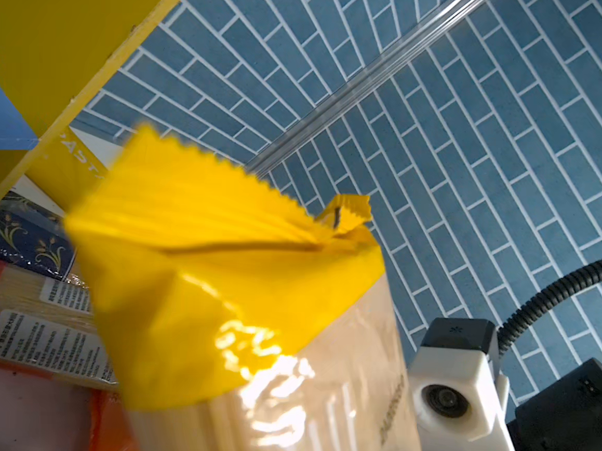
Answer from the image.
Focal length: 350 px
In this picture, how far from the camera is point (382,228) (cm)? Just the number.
73.4
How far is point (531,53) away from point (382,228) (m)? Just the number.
0.390
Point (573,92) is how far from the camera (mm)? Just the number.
619
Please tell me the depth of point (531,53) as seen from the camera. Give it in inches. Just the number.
25.9
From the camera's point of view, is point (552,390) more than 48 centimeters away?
No
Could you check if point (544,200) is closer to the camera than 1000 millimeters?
Yes
